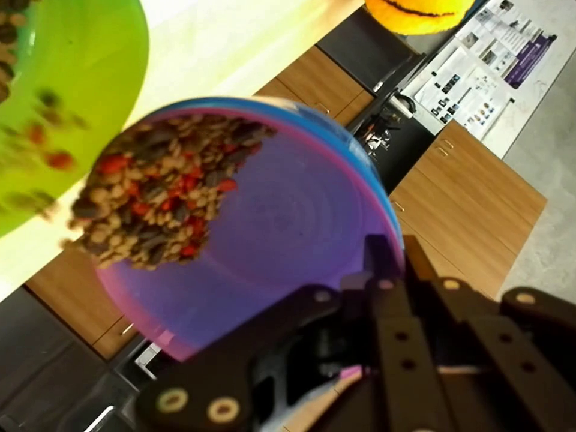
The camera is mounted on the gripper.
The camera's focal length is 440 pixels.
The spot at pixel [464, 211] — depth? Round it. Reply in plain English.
Its depth is about 9 ft.
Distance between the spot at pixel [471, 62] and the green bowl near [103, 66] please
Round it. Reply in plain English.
About 12 ft, straight-line.
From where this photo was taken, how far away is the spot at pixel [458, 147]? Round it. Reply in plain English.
Looks like 9 ft.
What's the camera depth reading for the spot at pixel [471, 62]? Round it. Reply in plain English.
Approximately 11 ft.
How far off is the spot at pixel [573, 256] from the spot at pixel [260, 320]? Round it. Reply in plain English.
I get 12 ft.
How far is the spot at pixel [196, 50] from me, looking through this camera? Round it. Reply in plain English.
The spot at pixel [196, 50] sits about 1 ft away.
